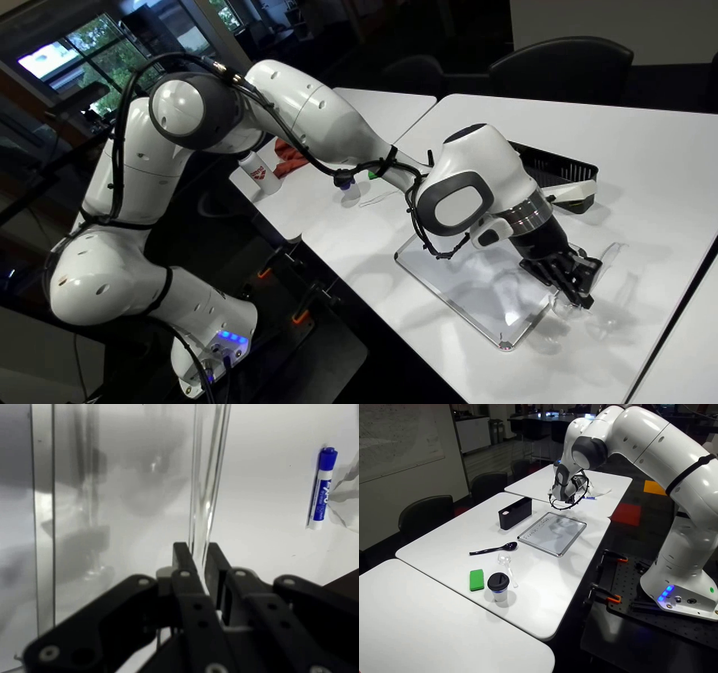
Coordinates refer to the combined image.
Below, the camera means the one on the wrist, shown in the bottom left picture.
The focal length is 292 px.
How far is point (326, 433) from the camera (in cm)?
37.3
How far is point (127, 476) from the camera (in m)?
0.229
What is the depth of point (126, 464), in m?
0.225
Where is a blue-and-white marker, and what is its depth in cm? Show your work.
Location: (321, 489)
Edge pixels: (313, 528), (329, 447)
Apparent span = √((329 - 313)² + (528 - 447)²) = 83 px
Actual span ≈ 11.8 cm
Depth = focal length × actual span / apparent span = 292 × 11.8 / 83 = 41.5 cm
